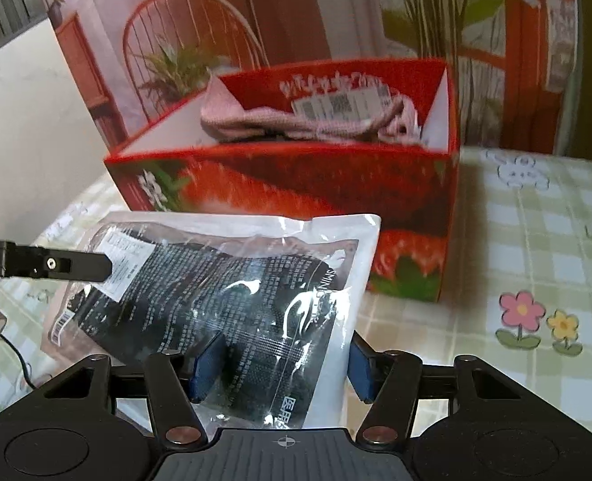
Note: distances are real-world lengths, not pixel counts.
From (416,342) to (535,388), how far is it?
9.7cm

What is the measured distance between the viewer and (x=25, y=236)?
0.964m

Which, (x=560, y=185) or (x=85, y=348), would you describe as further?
(x=560, y=185)

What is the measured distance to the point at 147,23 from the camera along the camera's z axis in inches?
21.35

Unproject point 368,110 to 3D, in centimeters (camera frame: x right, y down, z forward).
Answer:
(8.7, -15.6, 37.5)

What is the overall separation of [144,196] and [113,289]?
0.141 meters

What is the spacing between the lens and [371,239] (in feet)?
0.509

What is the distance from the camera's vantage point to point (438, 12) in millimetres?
365

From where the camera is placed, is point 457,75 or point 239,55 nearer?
point 457,75

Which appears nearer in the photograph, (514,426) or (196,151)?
(514,426)

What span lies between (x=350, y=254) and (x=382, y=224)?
64 mm

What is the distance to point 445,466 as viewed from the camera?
0.043 m

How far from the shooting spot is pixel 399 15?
39.6 cm

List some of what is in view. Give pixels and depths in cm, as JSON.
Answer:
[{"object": "package", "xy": [231, 285], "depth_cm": 15.8}, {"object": "green-checked cloth", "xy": [567, 258], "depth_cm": 23.2}, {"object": "open red strawberry box", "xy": [298, 178], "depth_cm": 20.8}]

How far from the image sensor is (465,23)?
1.173ft

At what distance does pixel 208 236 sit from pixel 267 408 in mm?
96

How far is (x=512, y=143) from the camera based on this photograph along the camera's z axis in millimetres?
439

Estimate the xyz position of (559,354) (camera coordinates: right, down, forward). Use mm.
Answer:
(193, 78, 176)
